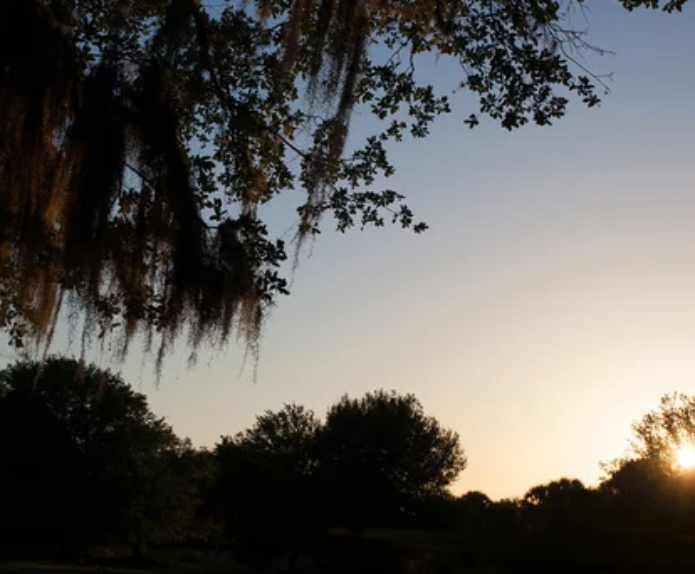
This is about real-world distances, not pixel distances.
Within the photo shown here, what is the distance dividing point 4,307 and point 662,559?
5815 mm

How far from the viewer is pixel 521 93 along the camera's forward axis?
358 inches

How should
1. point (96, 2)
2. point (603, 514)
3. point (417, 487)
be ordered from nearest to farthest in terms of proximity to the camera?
point (603, 514), point (96, 2), point (417, 487)

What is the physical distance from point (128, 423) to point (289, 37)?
4098 cm

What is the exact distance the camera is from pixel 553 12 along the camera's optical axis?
8.72 m

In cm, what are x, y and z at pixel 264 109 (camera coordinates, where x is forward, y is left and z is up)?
(959, 90, 191)

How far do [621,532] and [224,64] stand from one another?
5.90 m

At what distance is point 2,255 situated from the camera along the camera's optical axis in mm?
6437

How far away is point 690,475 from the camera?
11645 millimetres

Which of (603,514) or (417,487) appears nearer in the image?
(603,514)

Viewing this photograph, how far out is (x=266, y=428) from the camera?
155ft

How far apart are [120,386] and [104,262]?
39.7 m

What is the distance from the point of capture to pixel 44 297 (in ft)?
22.8

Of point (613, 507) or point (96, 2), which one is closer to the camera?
point (613, 507)

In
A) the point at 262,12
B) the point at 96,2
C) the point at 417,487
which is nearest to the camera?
the point at 262,12

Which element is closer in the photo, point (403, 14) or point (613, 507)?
point (613, 507)

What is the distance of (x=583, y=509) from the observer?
5.69m

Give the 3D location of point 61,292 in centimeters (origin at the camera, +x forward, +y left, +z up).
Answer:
(662, 211, -4)

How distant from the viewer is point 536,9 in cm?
839

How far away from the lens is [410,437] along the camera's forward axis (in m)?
44.4

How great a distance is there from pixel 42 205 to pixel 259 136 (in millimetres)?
3082

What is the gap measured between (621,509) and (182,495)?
4324cm

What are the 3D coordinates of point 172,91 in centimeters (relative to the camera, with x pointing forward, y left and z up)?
(698, 138, 154)
